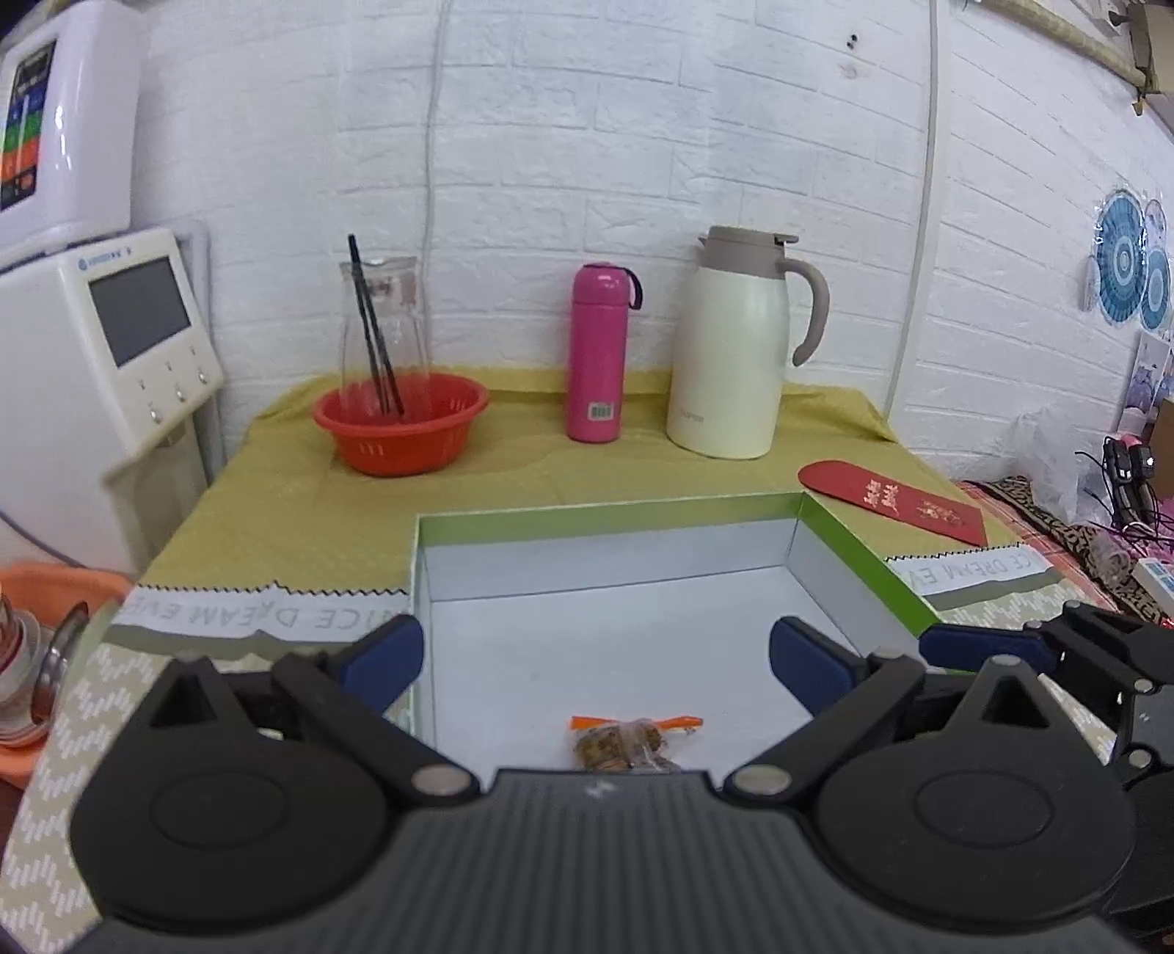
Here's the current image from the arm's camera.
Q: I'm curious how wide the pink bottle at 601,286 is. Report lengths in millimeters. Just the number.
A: 61
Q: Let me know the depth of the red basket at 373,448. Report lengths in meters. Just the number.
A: 0.480
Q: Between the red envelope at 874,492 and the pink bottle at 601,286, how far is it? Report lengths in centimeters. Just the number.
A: 37.3
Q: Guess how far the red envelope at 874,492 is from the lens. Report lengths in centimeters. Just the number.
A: 55.5
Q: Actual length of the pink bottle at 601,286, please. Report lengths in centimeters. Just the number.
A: 20.2
